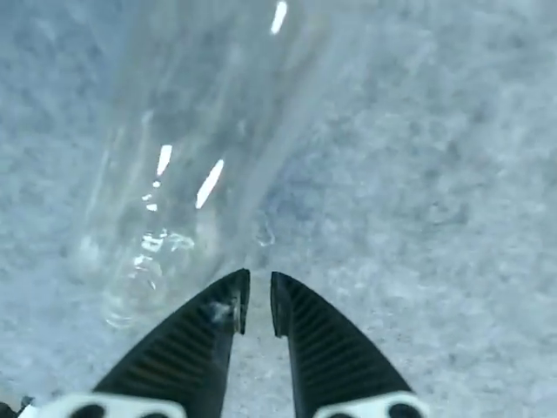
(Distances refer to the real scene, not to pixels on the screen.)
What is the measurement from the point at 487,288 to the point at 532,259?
16 mm

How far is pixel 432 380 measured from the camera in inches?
5.94

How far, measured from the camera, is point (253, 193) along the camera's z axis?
122mm

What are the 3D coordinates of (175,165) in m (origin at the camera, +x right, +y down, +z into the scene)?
(-0.035, -0.014, 0.122)

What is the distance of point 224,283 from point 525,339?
102mm

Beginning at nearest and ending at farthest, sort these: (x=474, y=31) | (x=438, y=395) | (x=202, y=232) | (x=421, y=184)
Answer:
1. (x=474, y=31)
2. (x=421, y=184)
3. (x=202, y=232)
4. (x=438, y=395)

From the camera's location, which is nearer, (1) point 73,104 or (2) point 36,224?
(1) point 73,104

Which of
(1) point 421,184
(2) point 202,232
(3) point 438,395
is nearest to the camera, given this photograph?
(1) point 421,184

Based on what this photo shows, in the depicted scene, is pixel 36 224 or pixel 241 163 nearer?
pixel 241 163

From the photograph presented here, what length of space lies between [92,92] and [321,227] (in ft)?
0.258

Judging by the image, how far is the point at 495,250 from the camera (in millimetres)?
117

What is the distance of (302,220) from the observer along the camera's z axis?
0.124 meters

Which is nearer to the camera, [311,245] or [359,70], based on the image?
[359,70]

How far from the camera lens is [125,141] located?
121 mm

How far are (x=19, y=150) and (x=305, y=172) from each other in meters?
0.095

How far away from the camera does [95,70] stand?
11.0cm

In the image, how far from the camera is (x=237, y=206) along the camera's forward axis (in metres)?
0.126

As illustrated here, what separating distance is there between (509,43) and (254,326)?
123 mm

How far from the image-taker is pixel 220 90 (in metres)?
0.107

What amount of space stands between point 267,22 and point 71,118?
68mm

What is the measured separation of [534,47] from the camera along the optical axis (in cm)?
8.9

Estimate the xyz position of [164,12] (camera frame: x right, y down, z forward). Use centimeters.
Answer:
(-3.1, -5.0, 9.9)

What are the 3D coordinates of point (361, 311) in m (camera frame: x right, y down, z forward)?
(0.026, 0.036, 0.140)
